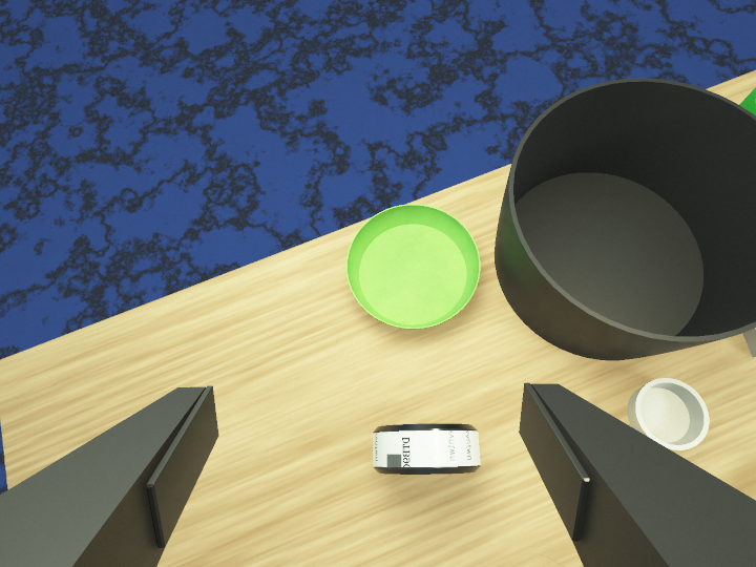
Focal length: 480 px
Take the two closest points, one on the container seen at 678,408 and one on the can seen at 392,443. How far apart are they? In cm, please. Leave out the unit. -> 13.8
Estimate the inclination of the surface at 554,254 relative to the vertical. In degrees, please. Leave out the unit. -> 90
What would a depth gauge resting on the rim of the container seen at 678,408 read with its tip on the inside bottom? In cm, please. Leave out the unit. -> 1.8
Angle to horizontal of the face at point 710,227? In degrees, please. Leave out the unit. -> 84
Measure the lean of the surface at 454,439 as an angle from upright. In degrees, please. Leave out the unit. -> 61
